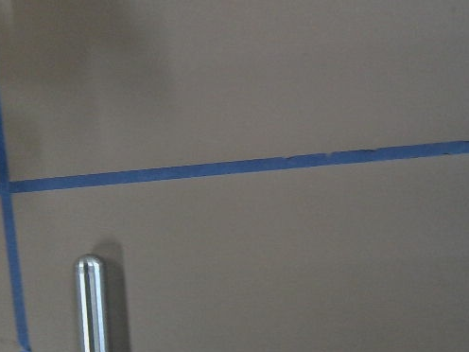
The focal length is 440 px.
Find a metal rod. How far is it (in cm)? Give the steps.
Location: (88, 268)
Opposite edges: (81, 348), (108, 346)
Span in pixels = sqrt((108 - 81)^2 + (348 - 346)^2) = 27 px
Physical span ≈ 2.2 cm
Distance from the camera = focal length * physical span / span in pixels = 440 * 2.2 / 27 = 35.9 cm
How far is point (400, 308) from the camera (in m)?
0.335
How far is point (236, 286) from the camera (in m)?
0.348
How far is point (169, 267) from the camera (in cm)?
35.2
